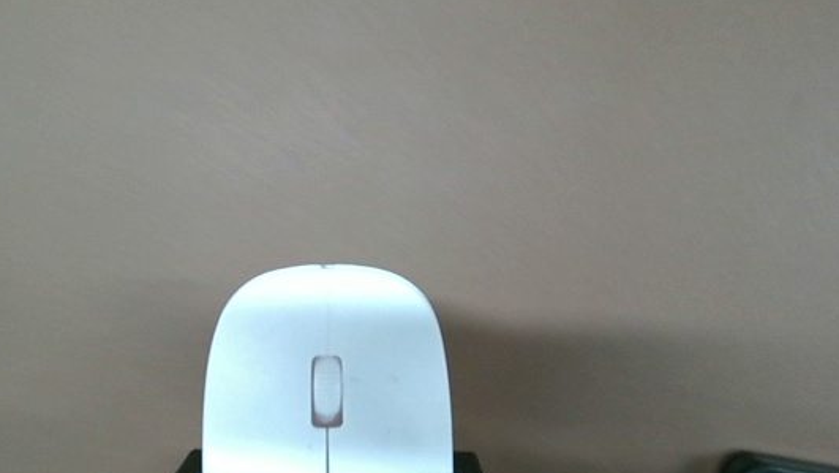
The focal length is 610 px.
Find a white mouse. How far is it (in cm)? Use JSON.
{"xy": [327, 421], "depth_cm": 13.8}
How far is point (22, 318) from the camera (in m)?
0.223
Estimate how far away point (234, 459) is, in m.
0.136
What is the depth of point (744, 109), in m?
0.209
